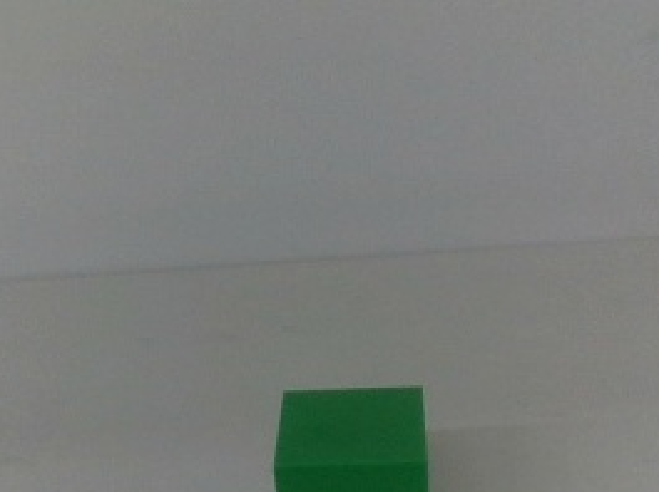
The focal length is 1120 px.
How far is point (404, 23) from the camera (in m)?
0.586
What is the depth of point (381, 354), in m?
0.541
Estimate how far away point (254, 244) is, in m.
0.641
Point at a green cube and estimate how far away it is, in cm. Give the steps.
Pixel: (351, 433)
Edges: (277, 489), (426, 484)
Apparent size = √((426 − 277)² + (489 − 484)²) = 149 px
Physical size ≈ 4.8 cm
Depth = focal length × physical size ÷ apparent size = 1120 × 4.8 ÷ 149 = 36.1 cm
